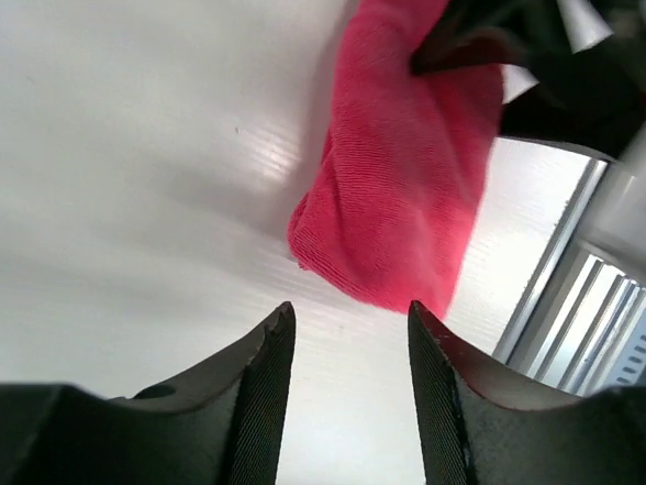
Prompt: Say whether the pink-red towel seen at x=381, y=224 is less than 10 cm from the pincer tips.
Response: Yes.

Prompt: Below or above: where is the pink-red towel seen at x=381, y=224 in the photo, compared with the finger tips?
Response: Above.

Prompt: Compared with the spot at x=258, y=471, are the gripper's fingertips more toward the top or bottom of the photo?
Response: Top.

